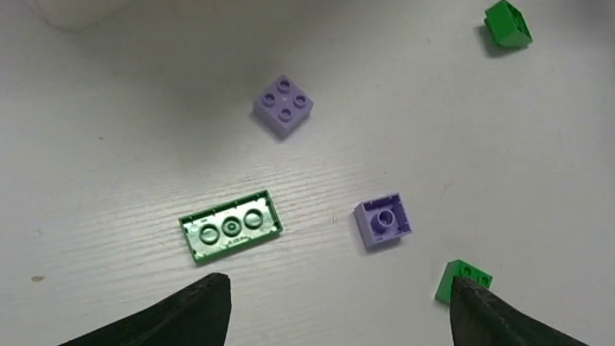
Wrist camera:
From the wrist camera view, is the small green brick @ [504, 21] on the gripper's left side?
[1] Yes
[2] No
[2]
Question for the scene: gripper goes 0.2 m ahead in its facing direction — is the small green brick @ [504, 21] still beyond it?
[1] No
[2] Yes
[2]
